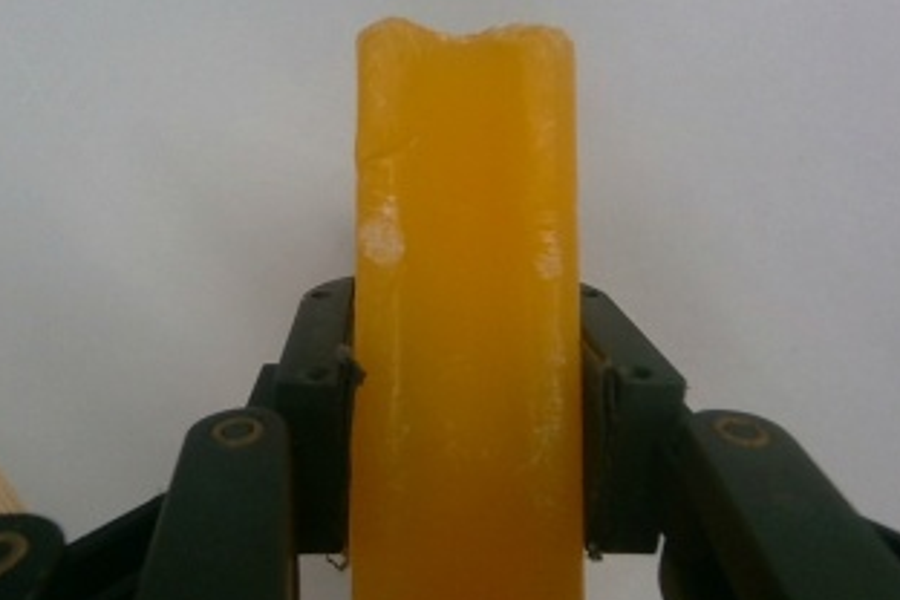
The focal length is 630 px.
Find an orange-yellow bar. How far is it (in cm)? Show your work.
Location: (468, 517)
Edges: (356, 330), (578, 330)
Span in pixels = 578 - 356 = 222 px
Physical span: about 3.0 cm
Distance from the camera = focal length * physical span / span in pixels = 630 * 3.0 / 222 = 8.5 cm
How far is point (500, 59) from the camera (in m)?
0.089
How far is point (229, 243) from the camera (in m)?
0.179
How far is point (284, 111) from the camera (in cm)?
18.6
